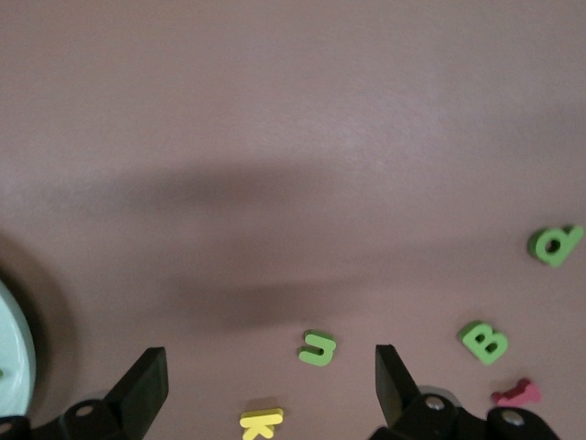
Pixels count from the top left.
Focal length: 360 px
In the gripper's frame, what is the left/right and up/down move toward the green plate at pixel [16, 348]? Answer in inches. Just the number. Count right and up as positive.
-7.8, -1.9

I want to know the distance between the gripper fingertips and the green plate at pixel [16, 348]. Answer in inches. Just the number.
9.0

